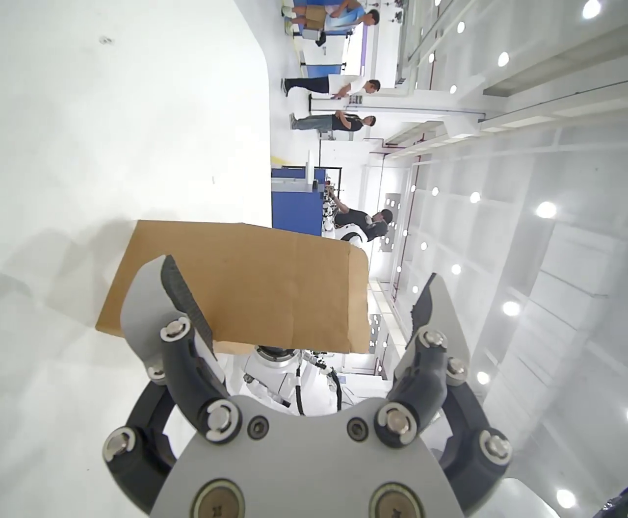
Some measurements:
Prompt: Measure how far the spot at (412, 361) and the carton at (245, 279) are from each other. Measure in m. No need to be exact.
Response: 0.1 meters

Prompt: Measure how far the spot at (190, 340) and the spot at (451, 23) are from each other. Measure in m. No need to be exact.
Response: 6.5 meters

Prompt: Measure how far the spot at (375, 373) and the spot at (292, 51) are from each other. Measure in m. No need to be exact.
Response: 7.6 meters

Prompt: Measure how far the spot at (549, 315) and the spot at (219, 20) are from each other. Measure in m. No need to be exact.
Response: 5.6 meters

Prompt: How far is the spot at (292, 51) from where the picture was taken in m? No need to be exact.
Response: 4.0 meters

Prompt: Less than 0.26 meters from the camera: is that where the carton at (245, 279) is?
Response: yes

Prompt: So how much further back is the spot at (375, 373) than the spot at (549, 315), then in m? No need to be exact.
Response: 2.8 meters

